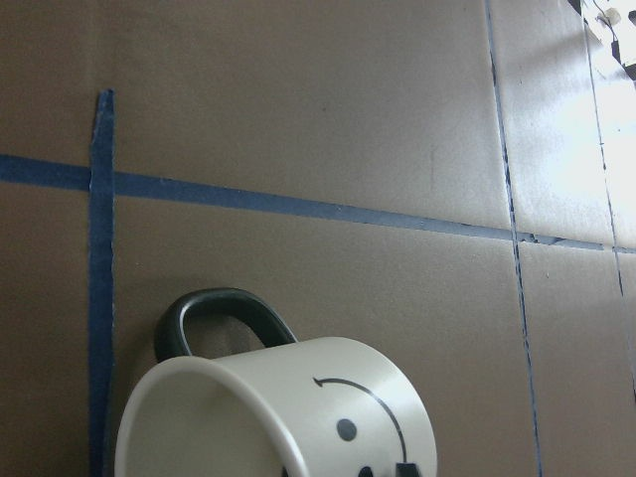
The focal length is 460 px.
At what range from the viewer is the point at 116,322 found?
18.5cm

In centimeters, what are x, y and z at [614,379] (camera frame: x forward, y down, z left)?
(63.6, 19.2, -41.1)

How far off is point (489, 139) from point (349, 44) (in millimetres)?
202

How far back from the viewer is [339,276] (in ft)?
0.91

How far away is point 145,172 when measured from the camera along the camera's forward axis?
7.90 inches

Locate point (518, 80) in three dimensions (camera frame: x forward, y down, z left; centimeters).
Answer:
(52.0, -18.0, -22.6)

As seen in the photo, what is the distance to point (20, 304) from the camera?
0.16m

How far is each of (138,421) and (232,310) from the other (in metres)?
0.07

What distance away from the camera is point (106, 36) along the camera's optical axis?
0.20 meters

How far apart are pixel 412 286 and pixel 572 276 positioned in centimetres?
34.4

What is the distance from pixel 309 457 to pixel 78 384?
9.8 centimetres

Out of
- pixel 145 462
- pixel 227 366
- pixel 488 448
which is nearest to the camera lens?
pixel 227 366

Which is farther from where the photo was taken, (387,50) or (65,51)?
(387,50)

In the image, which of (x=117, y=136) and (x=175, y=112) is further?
(x=175, y=112)

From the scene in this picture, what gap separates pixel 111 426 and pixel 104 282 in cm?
5.6

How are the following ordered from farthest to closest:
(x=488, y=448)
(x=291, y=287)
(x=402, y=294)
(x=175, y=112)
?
(x=488, y=448)
(x=402, y=294)
(x=291, y=287)
(x=175, y=112)

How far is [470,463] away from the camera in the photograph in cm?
35.4

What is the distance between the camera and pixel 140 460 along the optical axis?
0.534 feet

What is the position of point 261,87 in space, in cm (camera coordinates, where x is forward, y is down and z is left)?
(25.3, -8.4, 3.1)

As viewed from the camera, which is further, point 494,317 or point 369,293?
point 494,317

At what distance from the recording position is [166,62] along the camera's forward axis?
0.703 feet

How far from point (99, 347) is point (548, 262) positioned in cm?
48.1

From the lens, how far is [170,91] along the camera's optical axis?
8.42 inches
